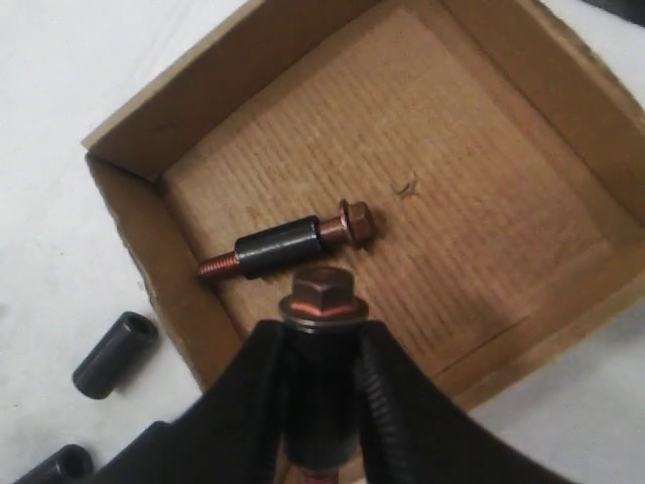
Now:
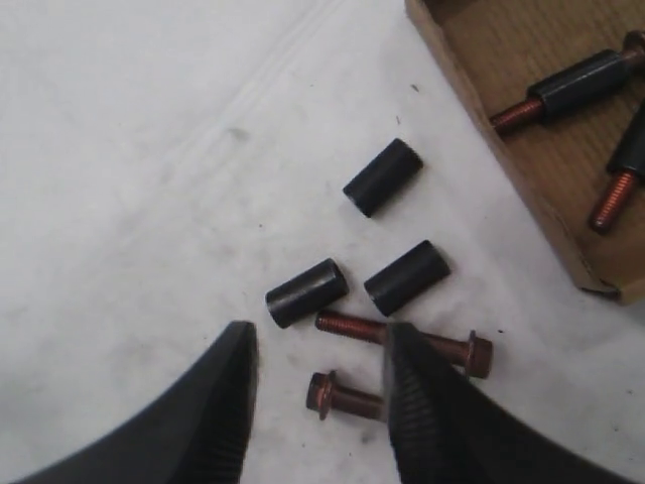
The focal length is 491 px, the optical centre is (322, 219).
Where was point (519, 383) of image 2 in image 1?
out of view
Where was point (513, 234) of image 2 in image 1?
hidden
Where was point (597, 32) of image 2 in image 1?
[314, 183]
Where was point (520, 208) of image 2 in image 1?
hidden
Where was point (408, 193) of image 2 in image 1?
[150, 363]
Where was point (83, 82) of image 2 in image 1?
out of view
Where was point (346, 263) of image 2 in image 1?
[94, 444]
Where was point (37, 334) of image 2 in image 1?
out of view
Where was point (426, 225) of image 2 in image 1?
[168, 398]
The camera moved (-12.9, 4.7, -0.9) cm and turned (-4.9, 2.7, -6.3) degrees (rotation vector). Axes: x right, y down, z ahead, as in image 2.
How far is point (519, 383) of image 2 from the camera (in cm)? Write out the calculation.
In image 1: out of view, so can't triangulate
Depth by eye ≈ 20.7 cm
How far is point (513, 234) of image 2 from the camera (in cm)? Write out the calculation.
In image 1: hidden, so can't triangulate
Depth by eye ≈ 21.4 cm
